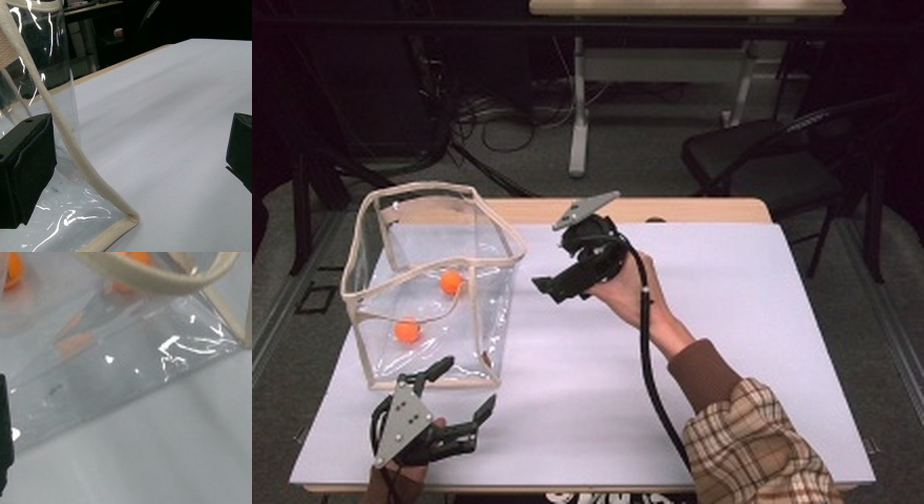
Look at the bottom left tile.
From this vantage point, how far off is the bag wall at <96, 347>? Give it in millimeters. The bag wall at <96, 347> sits about 321 mm away.
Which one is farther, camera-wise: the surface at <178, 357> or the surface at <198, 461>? The surface at <178, 357> is farther.
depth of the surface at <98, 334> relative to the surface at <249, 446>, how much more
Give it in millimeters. Roughly 56 mm farther from the camera.
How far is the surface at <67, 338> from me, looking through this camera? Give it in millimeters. Maybe 326 mm.
